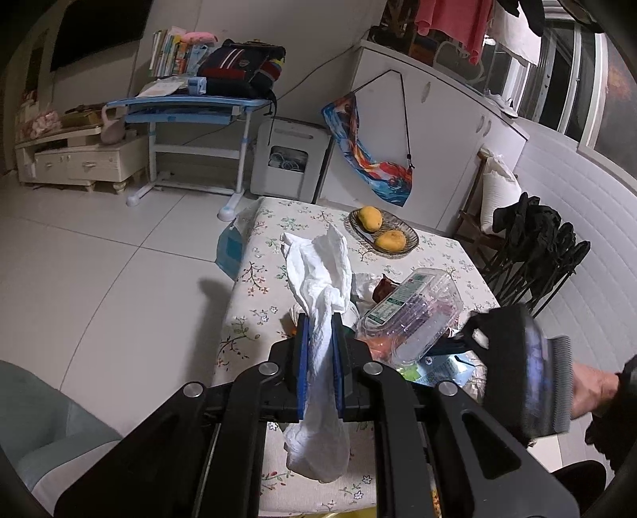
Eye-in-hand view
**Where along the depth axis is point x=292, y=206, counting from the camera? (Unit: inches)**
Its depth is about 18.8 in.

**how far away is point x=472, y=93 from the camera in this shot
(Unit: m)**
I'd estimate 0.891 m.

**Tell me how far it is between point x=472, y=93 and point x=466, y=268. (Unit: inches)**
About 44.2 in.

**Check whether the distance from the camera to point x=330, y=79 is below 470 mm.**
No

